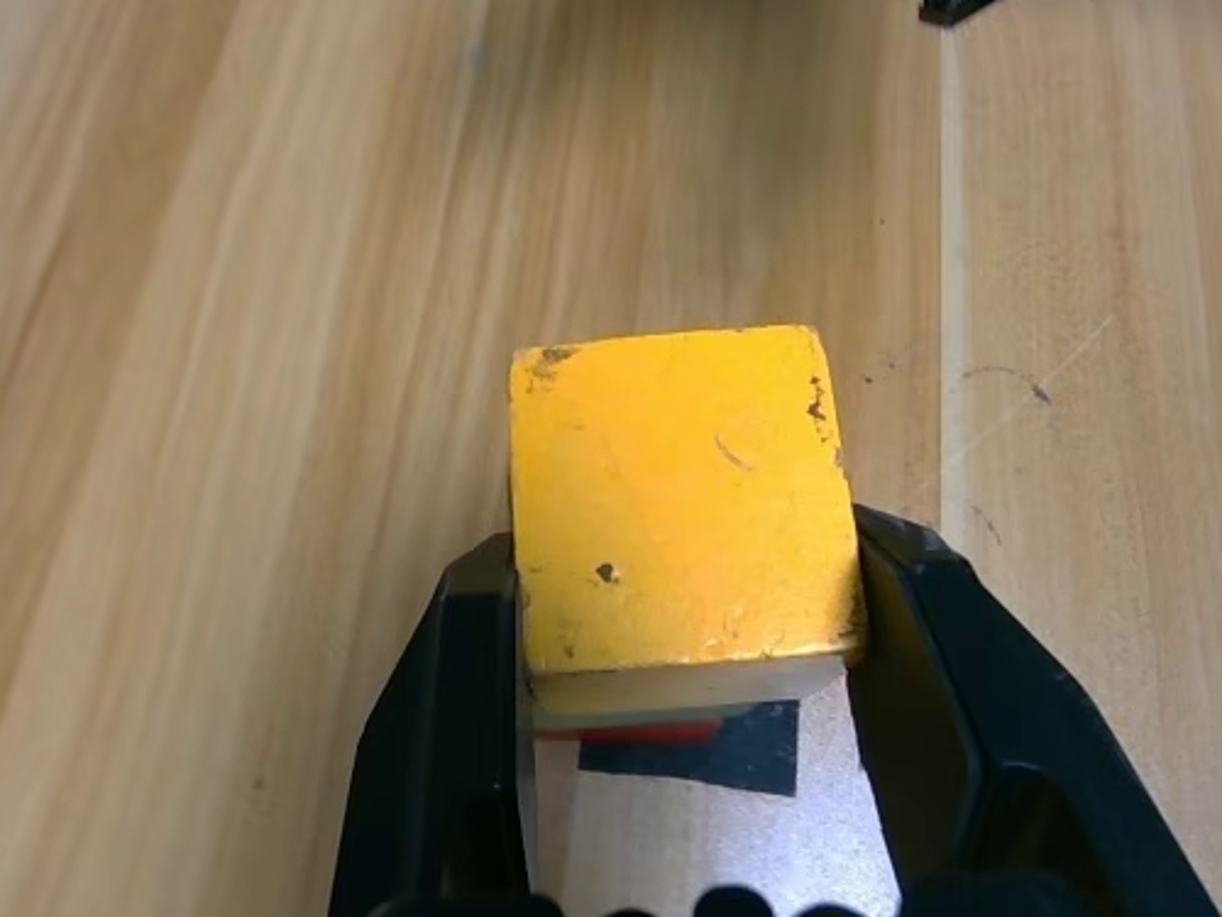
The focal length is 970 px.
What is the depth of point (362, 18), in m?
0.302
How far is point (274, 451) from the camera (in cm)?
25.0
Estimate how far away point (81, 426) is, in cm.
25.4
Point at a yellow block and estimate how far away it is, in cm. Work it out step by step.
Pixel: (685, 529)
Endpoints: (516, 541), (852, 509)
Apparent size = sqrt((852 - 516)**2 + (541 - 509)**2) = 338 px
Physical size ~ 4.0 cm
Depth = focal length * physical size / apparent size = 970 * 4.0 / 338 = 11.5 cm
